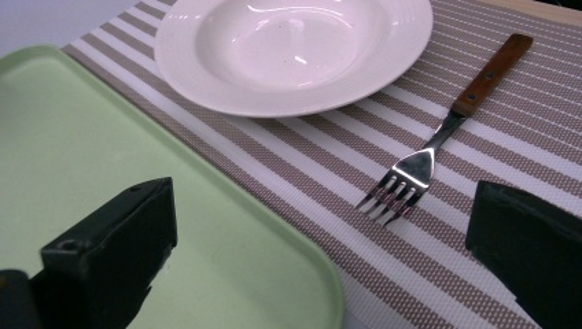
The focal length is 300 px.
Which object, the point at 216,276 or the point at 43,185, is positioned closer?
the point at 216,276

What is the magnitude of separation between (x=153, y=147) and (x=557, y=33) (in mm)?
330

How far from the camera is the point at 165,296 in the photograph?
15.9 cm

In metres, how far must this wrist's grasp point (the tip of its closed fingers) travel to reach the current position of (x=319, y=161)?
0.09

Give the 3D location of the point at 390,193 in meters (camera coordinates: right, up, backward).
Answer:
(0.060, -0.018, -0.179)

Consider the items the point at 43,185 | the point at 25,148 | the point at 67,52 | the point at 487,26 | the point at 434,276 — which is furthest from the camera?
the point at 67,52

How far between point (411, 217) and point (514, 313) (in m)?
0.06

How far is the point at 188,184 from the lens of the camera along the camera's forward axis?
19.5 centimetres

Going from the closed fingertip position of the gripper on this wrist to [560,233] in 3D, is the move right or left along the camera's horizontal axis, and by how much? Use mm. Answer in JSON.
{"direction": "right", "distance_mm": 47}

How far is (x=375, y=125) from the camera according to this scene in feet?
0.68

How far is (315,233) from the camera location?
0.17m

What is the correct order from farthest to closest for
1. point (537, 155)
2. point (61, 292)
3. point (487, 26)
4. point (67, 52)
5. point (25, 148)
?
point (67, 52) > point (487, 26) > point (25, 148) > point (537, 155) > point (61, 292)

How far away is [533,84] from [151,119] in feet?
0.91

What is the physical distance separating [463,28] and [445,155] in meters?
0.14

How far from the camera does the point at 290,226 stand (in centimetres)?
16.1

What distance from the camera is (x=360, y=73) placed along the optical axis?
19.9 cm

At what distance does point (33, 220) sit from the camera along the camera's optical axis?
19.6cm

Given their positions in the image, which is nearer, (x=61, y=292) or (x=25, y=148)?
(x=61, y=292)

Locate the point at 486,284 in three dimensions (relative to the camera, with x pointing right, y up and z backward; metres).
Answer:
(0.097, -0.060, -0.147)

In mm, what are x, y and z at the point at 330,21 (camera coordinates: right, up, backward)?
(35, 128, -265)

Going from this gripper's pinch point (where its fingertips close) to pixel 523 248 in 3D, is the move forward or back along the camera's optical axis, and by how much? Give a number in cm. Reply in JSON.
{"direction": "back", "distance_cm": 4.3}

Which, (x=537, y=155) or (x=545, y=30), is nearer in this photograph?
(x=537, y=155)

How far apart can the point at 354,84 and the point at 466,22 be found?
15.0cm

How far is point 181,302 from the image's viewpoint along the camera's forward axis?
0.16 meters

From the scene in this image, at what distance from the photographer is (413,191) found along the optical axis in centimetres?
17.7

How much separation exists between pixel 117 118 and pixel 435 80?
0.25m

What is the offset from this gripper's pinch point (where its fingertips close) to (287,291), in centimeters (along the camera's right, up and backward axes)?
(-1.0, -5.9, -4.1)
